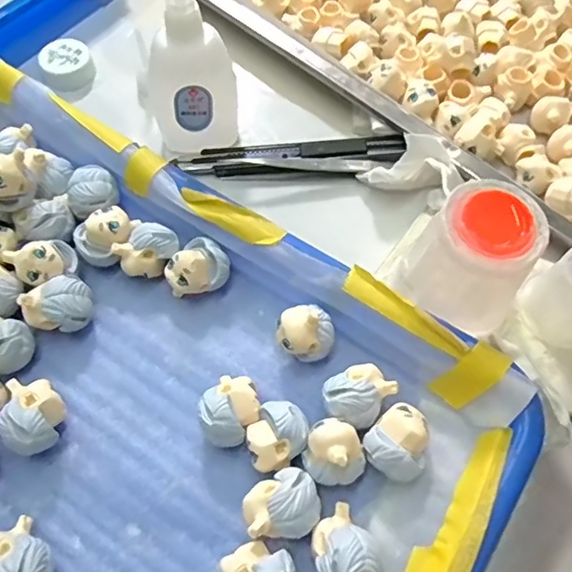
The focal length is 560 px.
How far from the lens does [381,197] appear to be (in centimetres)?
29.6

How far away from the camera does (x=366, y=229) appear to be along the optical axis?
0.938 ft

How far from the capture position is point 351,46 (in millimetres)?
324

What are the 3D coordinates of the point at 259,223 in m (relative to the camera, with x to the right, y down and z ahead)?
(-0.012, -0.028, 0.249)

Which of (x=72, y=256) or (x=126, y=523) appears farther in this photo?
(x=72, y=256)

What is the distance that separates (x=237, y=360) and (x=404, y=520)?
94 millimetres

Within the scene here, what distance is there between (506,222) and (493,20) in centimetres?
18.9

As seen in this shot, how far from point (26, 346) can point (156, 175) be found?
0.310 feet

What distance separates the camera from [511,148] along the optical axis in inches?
11.66

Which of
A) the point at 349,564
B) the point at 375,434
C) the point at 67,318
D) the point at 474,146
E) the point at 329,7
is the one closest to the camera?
the point at 349,564

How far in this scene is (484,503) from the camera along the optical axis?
0.199 m

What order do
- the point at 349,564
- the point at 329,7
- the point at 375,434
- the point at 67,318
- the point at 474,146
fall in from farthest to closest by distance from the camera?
the point at 329,7, the point at 474,146, the point at 67,318, the point at 375,434, the point at 349,564

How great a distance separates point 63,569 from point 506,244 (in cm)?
20.2

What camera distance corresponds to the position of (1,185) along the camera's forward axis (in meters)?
0.241

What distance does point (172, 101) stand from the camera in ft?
0.907

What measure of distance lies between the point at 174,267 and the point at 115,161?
0.211ft

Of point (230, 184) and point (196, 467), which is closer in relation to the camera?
point (196, 467)

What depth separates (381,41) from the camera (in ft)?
1.081

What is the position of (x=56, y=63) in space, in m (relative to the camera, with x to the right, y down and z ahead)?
(-0.131, -0.127, 0.317)

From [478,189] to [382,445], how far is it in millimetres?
104

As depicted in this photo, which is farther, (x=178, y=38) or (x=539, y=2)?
(x=539, y=2)

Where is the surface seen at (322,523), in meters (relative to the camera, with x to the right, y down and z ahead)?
(0.014, 0.087, 0.204)

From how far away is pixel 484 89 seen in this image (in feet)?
1.013
